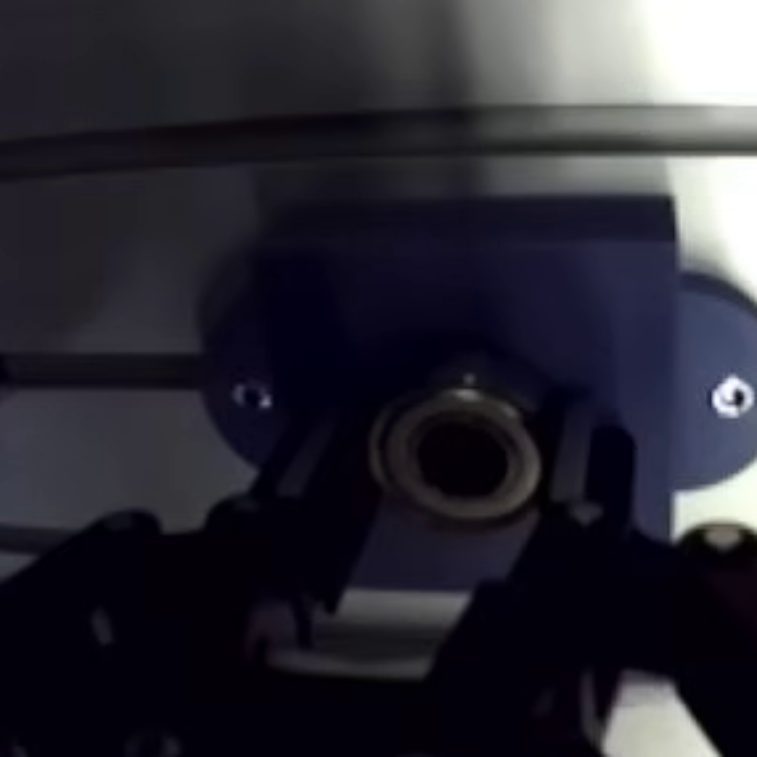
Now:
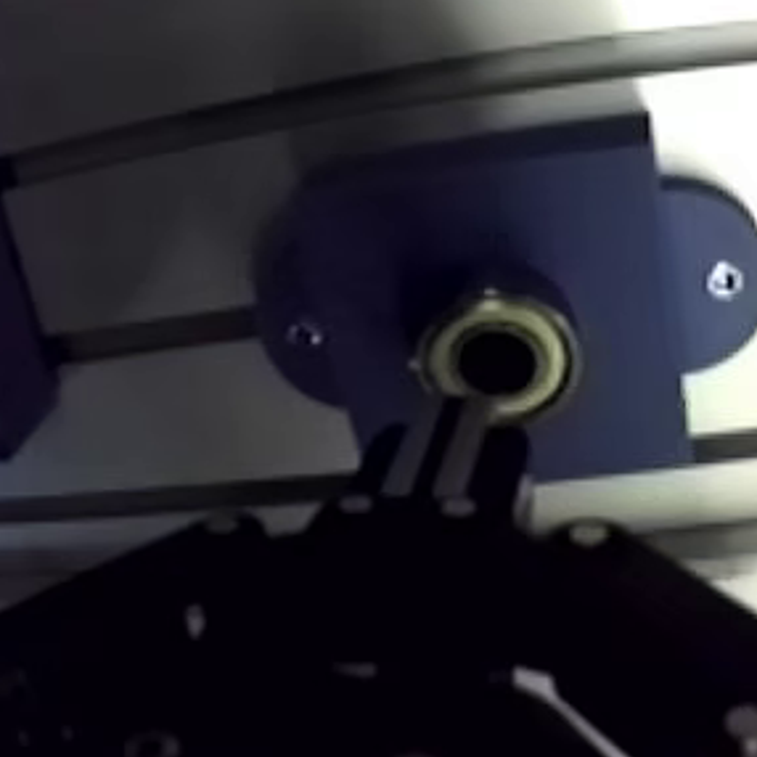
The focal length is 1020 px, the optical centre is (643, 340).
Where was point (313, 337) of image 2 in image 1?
[262, 400]
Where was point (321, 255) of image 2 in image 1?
[284, 319]
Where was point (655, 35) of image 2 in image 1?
[697, 110]
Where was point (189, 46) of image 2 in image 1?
[163, 54]
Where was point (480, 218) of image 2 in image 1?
[471, 302]
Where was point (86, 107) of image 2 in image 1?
[42, 107]
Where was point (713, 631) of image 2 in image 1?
on the gripper
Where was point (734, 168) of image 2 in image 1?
out of view
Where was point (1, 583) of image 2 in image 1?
out of view
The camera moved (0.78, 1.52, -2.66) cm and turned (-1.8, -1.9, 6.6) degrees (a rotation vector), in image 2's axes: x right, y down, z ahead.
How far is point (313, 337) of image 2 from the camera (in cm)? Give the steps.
Match in image 1: (262, 400)
Lens distortion: too large to triangulate
Estimated depth ≈ 22.7 cm
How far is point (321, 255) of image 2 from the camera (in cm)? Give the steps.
Match in image 1: (284, 319)
Lens distortion: too large to triangulate
Estimated depth ≈ 20.0 cm
